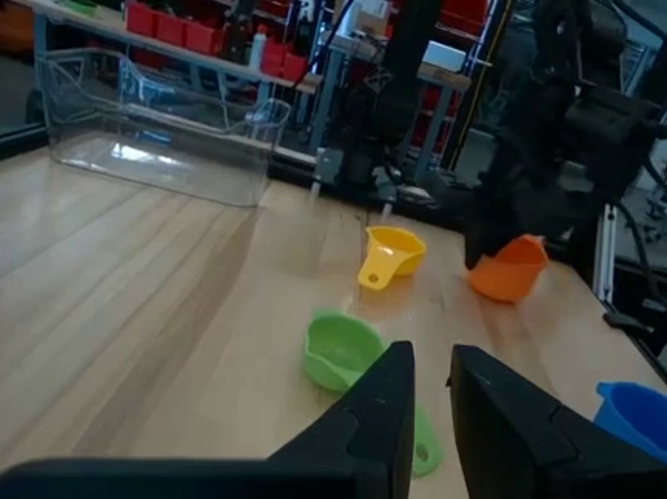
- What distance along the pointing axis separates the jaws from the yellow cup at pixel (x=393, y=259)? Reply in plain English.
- Approx. 394 millimetres.
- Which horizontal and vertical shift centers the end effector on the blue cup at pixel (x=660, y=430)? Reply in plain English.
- You'd go 198 millimetres to the right and 187 millimetres down.
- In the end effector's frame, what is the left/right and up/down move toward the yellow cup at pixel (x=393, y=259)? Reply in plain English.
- The alignment correction needed for the yellow cup at pixel (x=393, y=259) in the tool frame is 12 millimetres to the left and 97 millimetres down.
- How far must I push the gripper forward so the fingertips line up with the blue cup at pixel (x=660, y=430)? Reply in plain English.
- That'd be 232 millimetres.
